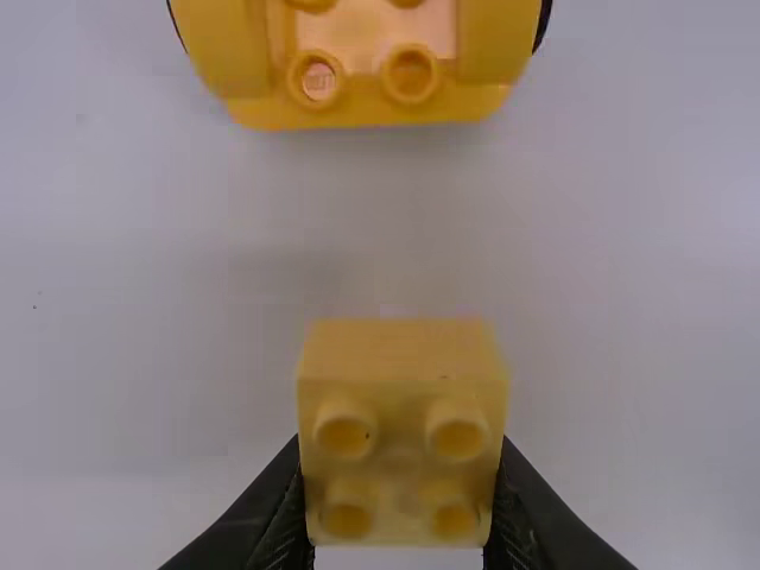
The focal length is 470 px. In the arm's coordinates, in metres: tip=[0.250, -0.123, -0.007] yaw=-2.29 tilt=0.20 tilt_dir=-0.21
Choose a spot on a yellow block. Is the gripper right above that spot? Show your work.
Yellow block: at (401, 356)
Going straight down, the gripper lands at: (392, 457)
Offset right in the picture ~ 0.002 m
Offset up in the picture ~ 0.025 m
Picture right, in the arm's axes = (cos(yaw), sin(yaw)) = (cos(-2.29), sin(-2.29)) = (-0.659, -0.752)
Picture up, in the arm's axes = (-sin(yaw), cos(yaw)) = (0.752, -0.659)
Move = offset right * picture right + offset up * picture up = 0.002 * (-0.659, -0.752) + 0.025 * (0.752, -0.659) = (0.017, -0.018) m
Goal = tip + move = (0.250, -0.123) + (0.017, -0.018) = (0.267, -0.141) m
Length of the move = sqrt(0.017**2 + (-0.018)**2) = 0.025 m
Lined up (within 0.02 m)? 0.025 >= 0.02, so no
